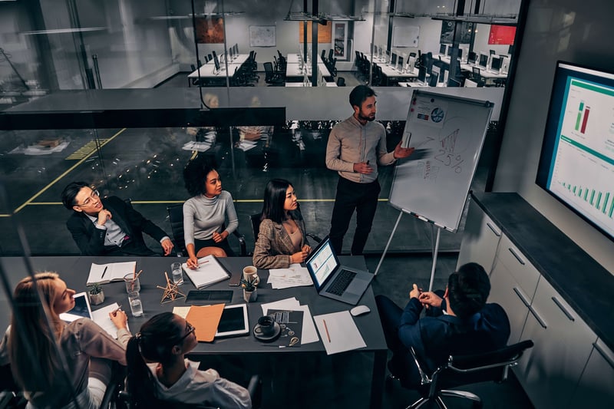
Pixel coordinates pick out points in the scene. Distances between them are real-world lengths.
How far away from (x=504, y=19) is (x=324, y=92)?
1.94 metres

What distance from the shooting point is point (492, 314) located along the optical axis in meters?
2.30

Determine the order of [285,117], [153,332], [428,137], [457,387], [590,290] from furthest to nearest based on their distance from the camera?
[285,117], [428,137], [457,387], [590,290], [153,332]

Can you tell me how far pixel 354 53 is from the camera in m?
5.32

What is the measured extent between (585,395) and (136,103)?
4610 millimetres

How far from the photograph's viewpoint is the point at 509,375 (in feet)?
10.3

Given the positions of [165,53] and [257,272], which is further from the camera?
[165,53]

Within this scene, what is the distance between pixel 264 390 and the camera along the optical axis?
2.97 metres

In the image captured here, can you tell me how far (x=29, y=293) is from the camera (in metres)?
0.57

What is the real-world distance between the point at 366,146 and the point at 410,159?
443 mm

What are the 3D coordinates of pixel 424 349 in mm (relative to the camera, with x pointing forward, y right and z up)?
(2283, 667, -821)

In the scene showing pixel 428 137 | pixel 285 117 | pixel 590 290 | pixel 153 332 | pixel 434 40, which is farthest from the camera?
pixel 434 40

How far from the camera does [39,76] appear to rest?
4.68 meters

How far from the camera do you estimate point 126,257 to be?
307cm

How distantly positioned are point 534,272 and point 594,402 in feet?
2.74

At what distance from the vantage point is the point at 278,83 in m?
4.58

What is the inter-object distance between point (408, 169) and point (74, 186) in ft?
9.57

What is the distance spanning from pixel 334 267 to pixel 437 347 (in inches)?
36.0

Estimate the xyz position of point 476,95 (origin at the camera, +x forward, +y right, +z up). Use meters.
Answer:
(4.99, 2.09, 1.35)

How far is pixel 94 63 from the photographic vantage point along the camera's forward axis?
4.52m

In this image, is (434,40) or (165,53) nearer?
(165,53)

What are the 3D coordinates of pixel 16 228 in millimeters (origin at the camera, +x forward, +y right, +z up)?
(524, -377, -31)

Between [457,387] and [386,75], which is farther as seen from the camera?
[386,75]
